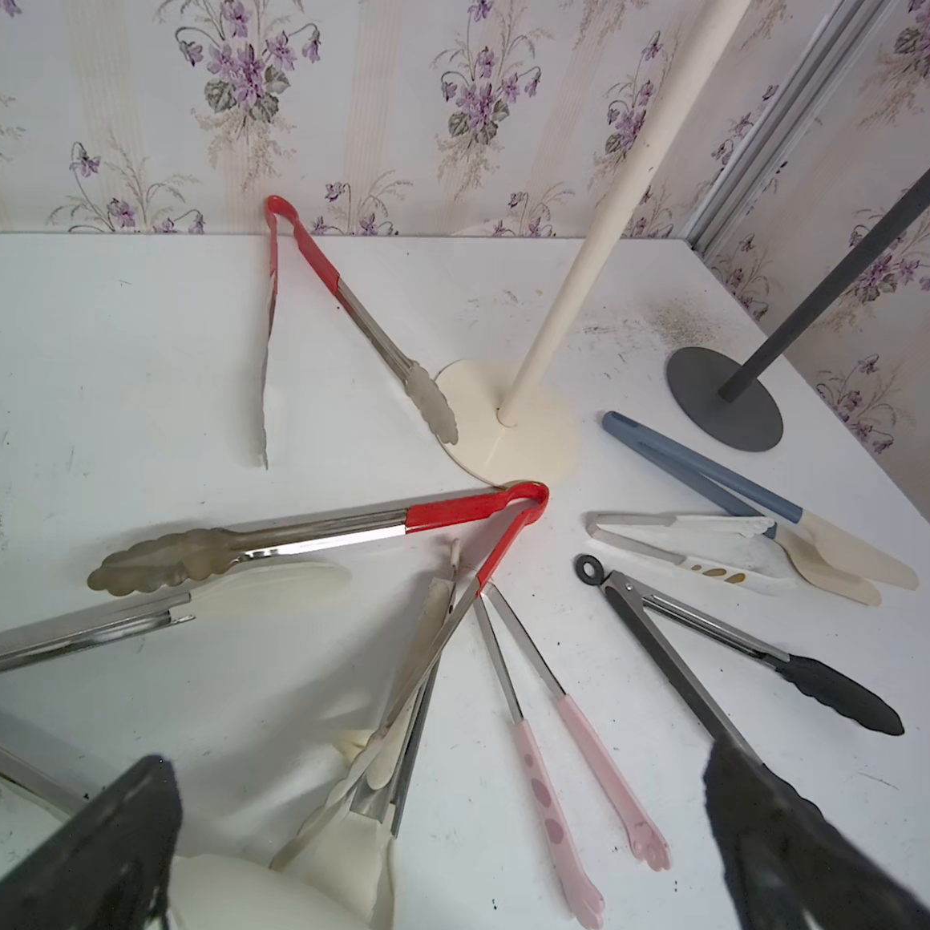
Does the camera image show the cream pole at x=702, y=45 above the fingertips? Yes.
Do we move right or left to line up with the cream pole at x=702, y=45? Hmm, right.
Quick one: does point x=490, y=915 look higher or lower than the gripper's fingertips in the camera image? In the camera image, point x=490, y=915 appears lower than the gripper's fingertips.
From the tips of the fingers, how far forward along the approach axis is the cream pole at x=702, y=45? Something like 0.251m.
